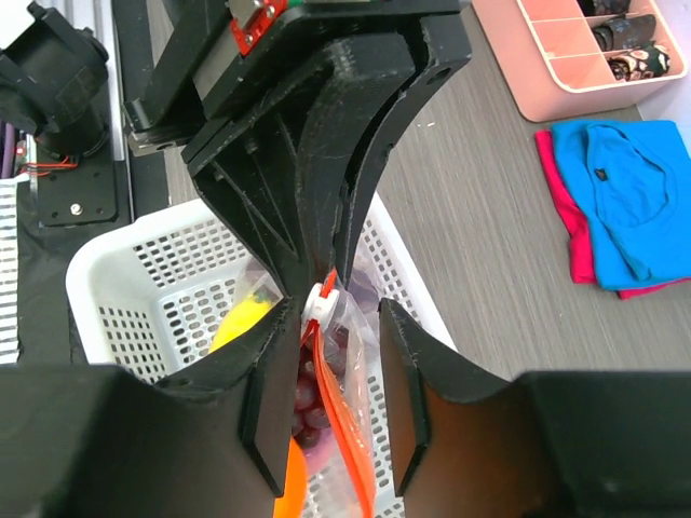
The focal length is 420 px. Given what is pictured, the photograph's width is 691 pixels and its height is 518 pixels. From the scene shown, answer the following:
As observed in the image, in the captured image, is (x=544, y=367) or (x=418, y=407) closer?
(x=418, y=407)

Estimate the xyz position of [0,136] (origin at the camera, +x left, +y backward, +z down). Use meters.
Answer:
(0.361, -0.435, -0.127)

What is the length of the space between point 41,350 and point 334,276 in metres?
0.37

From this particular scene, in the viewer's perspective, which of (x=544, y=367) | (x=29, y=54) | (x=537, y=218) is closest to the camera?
(x=29, y=54)

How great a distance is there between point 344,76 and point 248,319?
0.16 m

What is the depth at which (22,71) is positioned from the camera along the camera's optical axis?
0.31 m

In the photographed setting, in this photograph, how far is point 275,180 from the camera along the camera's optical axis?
5.92 inches

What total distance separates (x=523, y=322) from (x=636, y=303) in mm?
178

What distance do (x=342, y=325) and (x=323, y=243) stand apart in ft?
0.12

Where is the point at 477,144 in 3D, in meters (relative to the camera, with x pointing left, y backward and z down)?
(-0.176, -0.567, -0.154)

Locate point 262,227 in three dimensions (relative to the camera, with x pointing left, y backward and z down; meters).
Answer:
(0.034, -0.170, -0.013)

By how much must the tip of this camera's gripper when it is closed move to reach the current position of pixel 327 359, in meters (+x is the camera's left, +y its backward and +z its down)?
(0.005, -0.012, 0.021)

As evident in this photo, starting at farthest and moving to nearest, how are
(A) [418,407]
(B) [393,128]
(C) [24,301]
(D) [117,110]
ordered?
1. (D) [117,110]
2. (C) [24,301]
3. (B) [393,128]
4. (A) [418,407]

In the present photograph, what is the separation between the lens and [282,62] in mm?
98

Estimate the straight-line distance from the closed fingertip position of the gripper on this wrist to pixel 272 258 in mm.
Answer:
42

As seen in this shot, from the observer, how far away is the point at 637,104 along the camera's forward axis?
65.6cm

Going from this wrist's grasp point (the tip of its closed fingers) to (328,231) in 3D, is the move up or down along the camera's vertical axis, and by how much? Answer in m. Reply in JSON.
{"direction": "up", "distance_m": 0.027}

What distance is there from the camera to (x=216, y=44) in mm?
102

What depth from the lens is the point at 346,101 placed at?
9.9cm

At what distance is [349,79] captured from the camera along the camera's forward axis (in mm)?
91

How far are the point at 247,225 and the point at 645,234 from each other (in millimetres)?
563

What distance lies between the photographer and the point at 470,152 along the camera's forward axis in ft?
1.84

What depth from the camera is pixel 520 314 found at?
51.1cm

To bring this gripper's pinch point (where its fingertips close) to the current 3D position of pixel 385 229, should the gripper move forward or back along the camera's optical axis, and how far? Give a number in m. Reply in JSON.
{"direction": "forward", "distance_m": 0.232}

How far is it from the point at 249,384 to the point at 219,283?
0.38 metres

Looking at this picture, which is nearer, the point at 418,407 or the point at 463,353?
the point at 418,407

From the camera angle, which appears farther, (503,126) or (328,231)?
(503,126)
